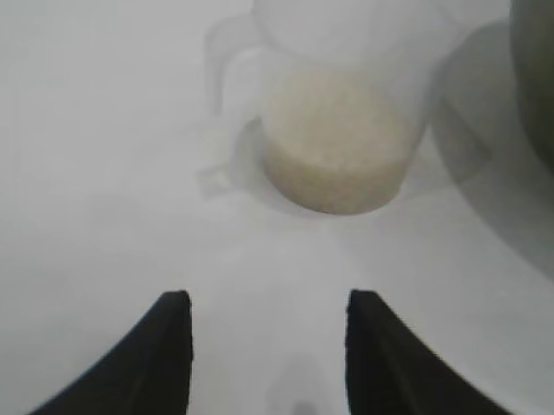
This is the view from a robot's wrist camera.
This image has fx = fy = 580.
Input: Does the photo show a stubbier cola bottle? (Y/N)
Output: N
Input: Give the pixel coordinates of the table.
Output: (50, 170)
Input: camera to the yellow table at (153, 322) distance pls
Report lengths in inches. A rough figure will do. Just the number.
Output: no yellow table in view
